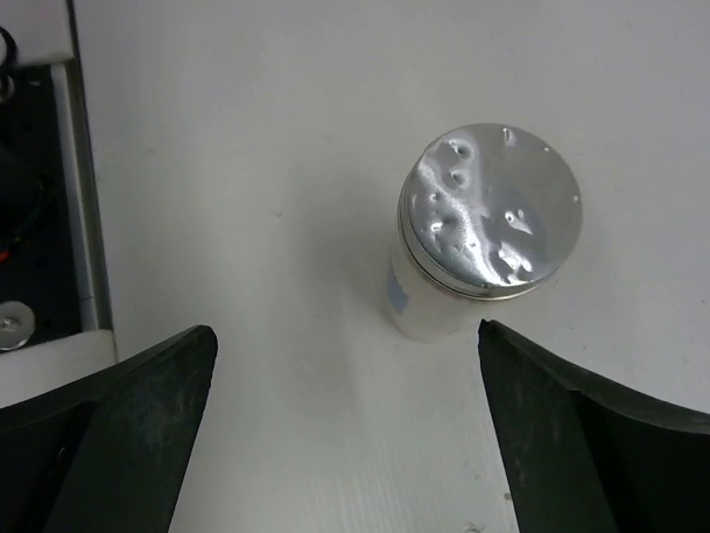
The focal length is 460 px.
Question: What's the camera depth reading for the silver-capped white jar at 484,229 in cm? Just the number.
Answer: 14.2

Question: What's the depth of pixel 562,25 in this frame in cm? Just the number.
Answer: 33.7

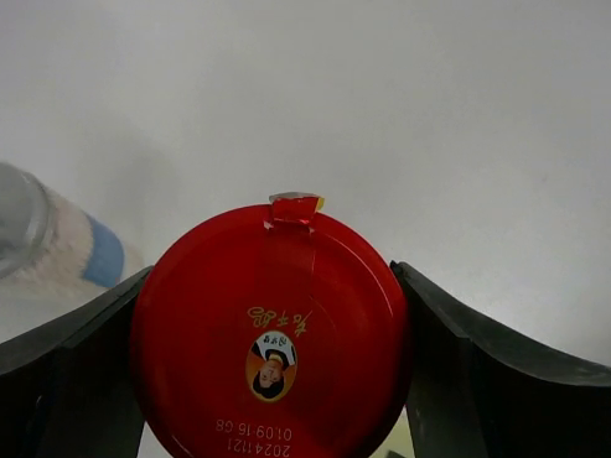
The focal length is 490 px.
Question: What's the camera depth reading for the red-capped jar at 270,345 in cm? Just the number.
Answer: 10.4

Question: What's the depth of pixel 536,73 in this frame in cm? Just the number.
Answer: 40.5

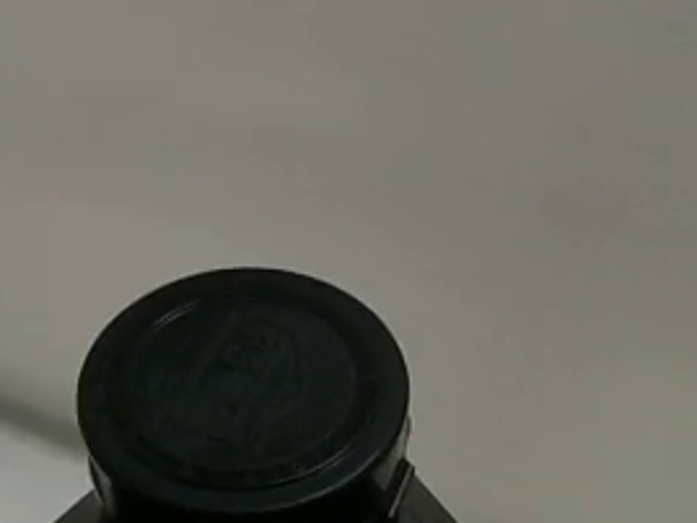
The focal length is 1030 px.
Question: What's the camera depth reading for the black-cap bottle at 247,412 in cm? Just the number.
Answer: 9.7

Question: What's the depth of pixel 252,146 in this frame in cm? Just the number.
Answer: 52.7

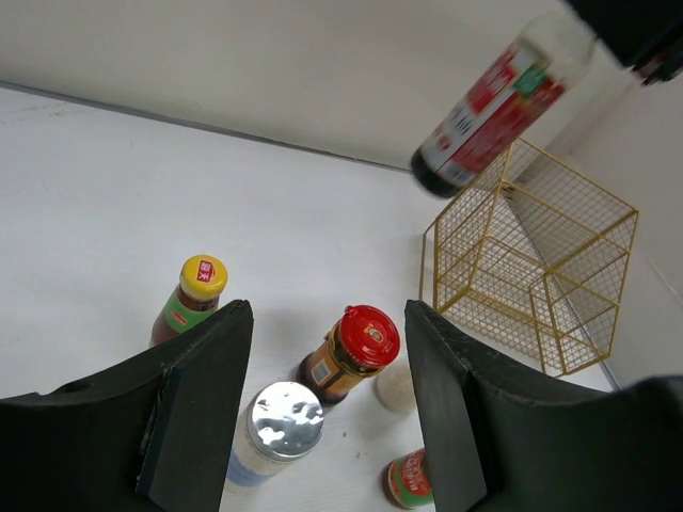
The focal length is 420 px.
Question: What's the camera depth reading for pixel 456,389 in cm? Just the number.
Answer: 8.1

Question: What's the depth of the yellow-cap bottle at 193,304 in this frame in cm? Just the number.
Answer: 30.6

